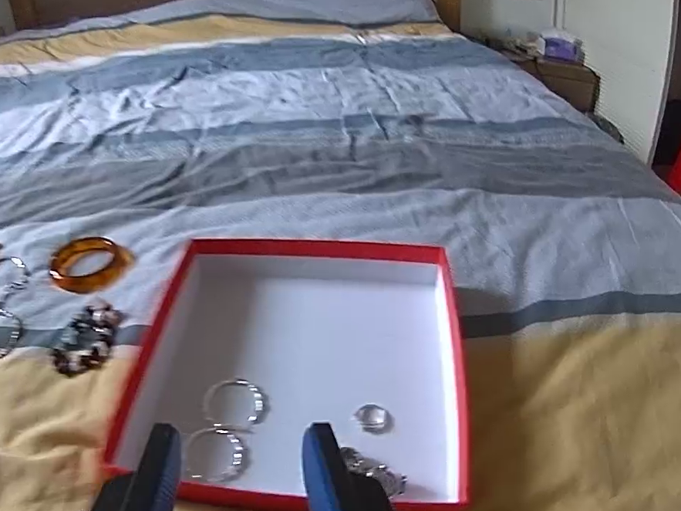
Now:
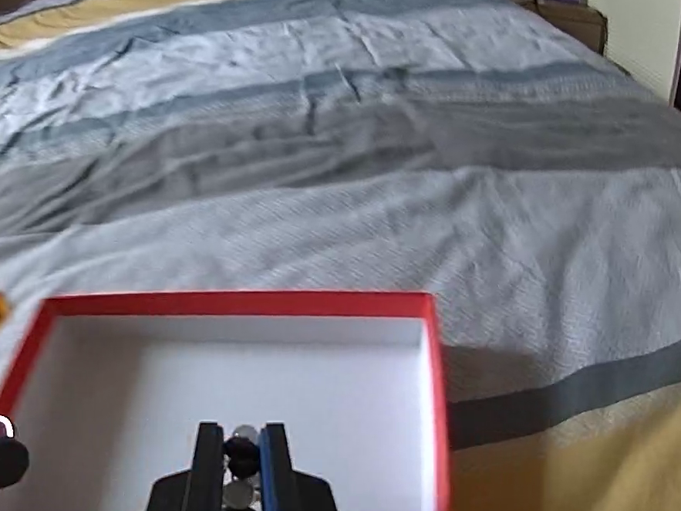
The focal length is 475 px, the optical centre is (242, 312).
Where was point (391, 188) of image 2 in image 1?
[413, 198]
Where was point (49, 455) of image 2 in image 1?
[191, 343]
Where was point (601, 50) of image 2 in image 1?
[591, 106]
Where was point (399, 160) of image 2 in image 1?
[418, 181]
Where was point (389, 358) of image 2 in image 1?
[416, 290]
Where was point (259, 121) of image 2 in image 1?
[313, 147]
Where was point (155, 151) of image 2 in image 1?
[234, 161]
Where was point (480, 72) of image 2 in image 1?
[479, 122]
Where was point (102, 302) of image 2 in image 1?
[236, 244]
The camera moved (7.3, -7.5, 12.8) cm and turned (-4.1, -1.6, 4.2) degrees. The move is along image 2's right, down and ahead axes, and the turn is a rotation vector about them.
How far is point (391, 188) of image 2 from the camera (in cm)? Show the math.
Match in image 1: (413, 198)
Lens distortion: too large to triangulate
Estimated depth ≈ 30.5 cm
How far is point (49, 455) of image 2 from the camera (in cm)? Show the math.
Match in image 1: (191, 343)
Lens distortion: too large to triangulate
Estimated depth ≈ 22.6 cm
